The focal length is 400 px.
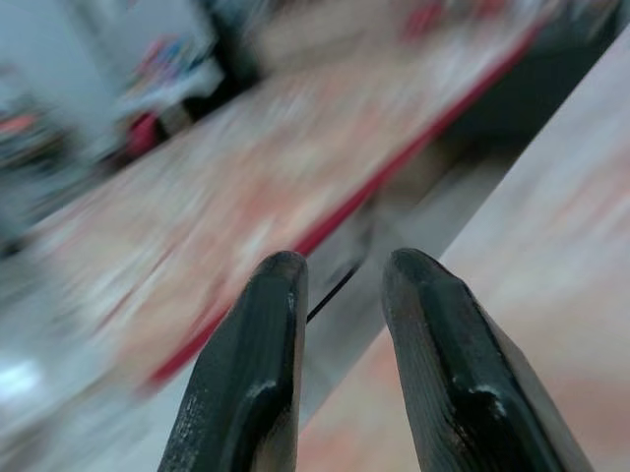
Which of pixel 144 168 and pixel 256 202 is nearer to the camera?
pixel 256 202

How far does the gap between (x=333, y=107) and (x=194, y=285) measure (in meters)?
0.532

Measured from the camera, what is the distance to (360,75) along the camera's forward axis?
37.35 inches

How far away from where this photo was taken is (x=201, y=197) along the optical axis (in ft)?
2.036

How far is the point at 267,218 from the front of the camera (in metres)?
0.470

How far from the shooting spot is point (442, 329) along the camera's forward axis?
6.5 centimetres

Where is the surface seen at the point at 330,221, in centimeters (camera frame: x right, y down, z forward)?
(1.3, -1.7, 43.9)

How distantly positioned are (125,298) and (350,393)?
0.305 meters

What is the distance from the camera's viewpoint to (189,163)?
0.832 m

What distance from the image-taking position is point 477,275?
0.267m

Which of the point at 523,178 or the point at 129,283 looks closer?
the point at 523,178

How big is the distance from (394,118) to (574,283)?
0.440 m

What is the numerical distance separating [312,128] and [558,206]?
1.669 ft

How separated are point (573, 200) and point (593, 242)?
5.5cm

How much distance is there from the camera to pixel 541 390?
0.062m

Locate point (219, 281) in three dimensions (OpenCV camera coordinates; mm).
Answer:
(-97, 43, 391)

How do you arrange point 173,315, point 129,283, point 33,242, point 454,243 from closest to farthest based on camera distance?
point 454,243, point 173,315, point 129,283, point 33,242

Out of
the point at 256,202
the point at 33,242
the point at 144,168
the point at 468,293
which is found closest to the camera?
the point at 468,293

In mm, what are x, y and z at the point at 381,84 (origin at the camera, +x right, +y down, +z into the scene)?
(132, -319, 825)

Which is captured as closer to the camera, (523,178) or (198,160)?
(523,178)

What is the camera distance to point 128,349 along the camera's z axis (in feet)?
1.142

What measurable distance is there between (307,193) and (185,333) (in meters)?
0.226

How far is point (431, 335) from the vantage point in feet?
0.215
